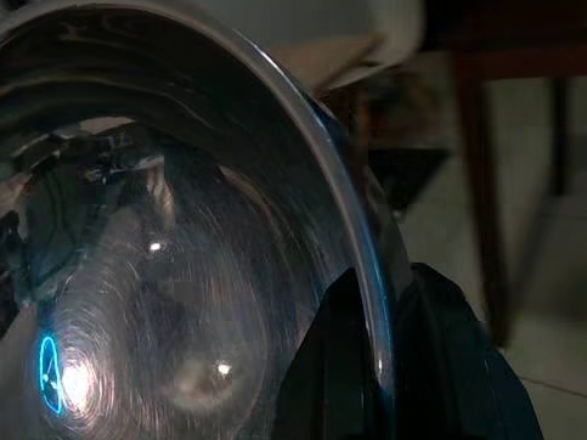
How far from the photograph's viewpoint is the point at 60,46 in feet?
0.390

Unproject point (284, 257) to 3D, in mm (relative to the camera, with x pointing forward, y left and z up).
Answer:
(116, 2, -9)

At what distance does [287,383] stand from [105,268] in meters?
0.092

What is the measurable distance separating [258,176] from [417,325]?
0.190 ft

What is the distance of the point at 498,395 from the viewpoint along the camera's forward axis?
6.5 centimetres

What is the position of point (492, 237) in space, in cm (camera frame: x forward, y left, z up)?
(84.3, -35.1, -3.1)

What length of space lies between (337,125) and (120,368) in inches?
3.74

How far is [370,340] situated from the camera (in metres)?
0.074

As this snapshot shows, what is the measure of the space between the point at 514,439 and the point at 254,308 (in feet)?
0.232

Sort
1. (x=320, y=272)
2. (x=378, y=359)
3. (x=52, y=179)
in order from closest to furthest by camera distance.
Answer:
(x=378, y=359) < (x=320, y=272) < (x=52, y=179)

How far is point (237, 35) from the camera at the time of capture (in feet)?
0.281

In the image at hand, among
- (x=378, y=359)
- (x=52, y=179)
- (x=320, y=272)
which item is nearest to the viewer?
(x=378, y=359)

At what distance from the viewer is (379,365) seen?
0.072 metres

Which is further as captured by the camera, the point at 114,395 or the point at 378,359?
the point at 114,395

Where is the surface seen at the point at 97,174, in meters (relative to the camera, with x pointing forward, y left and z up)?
(0.147, 0.057, 0.013)

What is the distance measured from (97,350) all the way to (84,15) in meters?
0.089

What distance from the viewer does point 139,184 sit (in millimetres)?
141

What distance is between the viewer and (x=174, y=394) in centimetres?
12.9

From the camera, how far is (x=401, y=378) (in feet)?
0.236

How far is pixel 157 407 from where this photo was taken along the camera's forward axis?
131 millimetres

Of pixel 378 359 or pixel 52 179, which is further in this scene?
pixel 52 179

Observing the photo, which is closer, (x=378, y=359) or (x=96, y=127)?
(x=378, y=359)

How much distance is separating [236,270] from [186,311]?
0.061ft
